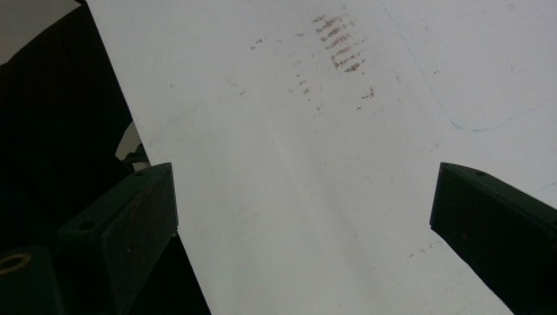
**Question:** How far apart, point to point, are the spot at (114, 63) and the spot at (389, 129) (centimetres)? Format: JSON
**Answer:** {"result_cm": 31}

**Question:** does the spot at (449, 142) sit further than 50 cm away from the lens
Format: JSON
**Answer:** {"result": false}

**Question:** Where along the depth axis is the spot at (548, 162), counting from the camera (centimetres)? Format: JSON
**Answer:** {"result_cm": 28}

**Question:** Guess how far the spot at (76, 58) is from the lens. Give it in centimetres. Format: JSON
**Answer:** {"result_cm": 45}

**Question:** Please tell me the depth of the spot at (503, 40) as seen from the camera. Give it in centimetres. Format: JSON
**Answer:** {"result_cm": 29}

